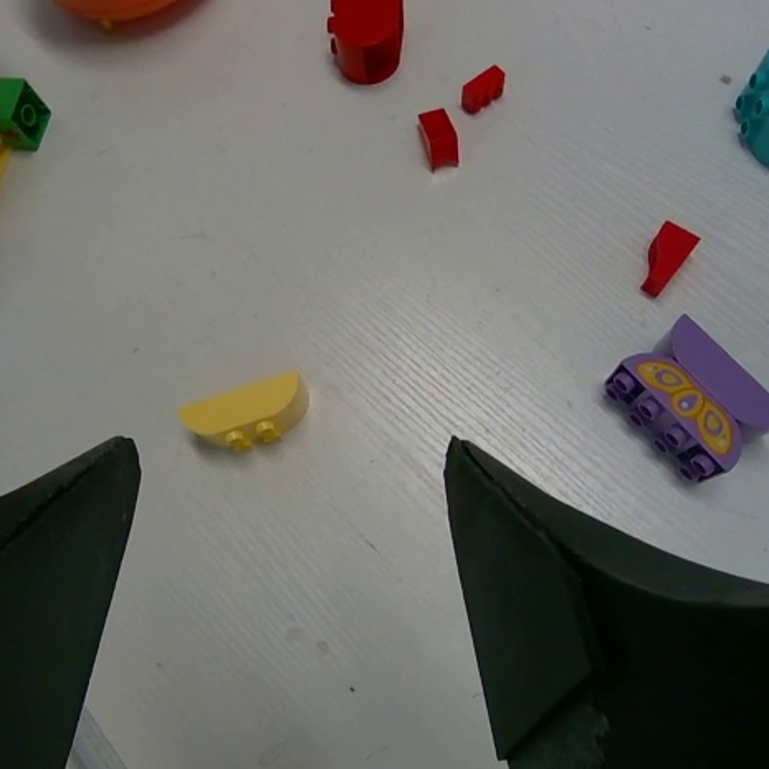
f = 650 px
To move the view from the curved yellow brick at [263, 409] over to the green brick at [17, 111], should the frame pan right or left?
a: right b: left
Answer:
b: left
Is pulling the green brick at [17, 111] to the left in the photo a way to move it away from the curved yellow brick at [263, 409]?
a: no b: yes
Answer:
b: yes
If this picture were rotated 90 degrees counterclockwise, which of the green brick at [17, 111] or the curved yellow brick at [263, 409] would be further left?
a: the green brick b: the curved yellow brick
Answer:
a: the green brick
